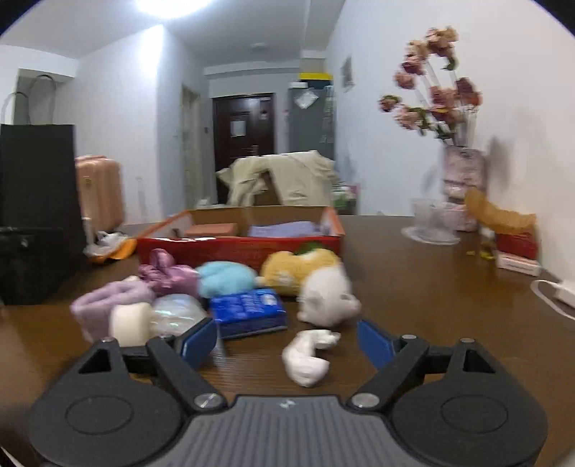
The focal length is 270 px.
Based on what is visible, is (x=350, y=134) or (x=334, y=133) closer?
(x=350, y=134)

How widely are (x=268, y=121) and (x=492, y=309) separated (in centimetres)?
476.4

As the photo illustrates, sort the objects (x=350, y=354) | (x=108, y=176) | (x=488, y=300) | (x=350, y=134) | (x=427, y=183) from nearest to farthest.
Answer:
(x=350, y=354), (x=488, y=300), (x=108, y=176), (x=427, y=183), (x=350, y=134)

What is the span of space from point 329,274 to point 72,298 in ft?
1.33

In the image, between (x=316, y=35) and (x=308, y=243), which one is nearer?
(x=308, y=243)

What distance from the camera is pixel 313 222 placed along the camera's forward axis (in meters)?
0.58

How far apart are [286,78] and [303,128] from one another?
2.00 m

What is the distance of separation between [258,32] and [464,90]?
3365 millimetres

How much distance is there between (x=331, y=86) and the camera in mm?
2651

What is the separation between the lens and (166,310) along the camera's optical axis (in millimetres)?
230

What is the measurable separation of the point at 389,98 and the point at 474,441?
3.036ft

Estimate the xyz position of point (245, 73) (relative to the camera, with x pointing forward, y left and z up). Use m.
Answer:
(3.866, 0.758, 3.296)

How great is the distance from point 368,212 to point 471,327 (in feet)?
5.53

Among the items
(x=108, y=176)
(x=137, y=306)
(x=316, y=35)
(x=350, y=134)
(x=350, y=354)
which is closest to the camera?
(x=137, y=306)

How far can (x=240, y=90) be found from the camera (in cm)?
401.4

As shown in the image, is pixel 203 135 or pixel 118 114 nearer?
pixel 118 114

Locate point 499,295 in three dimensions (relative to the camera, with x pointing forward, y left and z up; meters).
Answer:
(0.318, -0.329, -0.056)

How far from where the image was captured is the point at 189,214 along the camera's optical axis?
0.58 meters

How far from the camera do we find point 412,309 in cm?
30.9

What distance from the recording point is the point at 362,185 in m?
1.98

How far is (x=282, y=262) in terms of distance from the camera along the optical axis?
33.6cm

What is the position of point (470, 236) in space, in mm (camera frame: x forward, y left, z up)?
(589, -484, 59)

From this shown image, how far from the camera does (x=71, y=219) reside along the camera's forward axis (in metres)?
0.44
